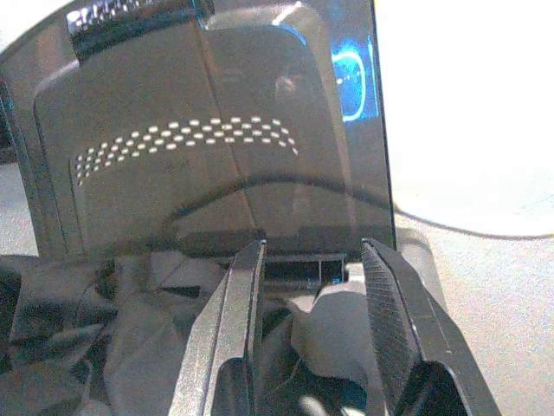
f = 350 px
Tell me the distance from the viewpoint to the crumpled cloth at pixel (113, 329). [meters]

0.187

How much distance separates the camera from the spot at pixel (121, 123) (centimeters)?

38.1

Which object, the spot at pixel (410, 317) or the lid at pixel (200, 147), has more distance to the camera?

lid at pixel (200, 147)

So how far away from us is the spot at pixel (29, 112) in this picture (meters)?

0.409

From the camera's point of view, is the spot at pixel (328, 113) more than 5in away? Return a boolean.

true

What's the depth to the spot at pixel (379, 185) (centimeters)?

30.0

